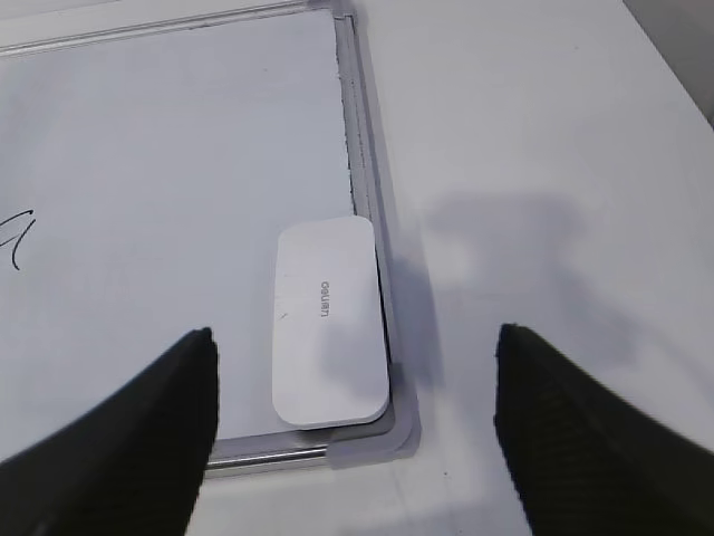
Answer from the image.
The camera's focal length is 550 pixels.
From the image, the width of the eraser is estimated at 6.1 cm.
